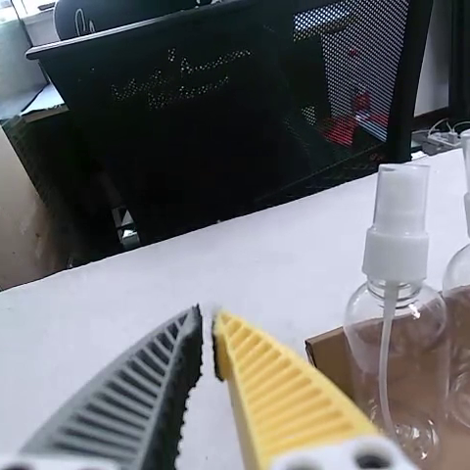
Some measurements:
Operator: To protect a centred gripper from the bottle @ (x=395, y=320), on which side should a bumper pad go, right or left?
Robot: right
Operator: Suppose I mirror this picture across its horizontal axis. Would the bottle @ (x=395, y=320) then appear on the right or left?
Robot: right
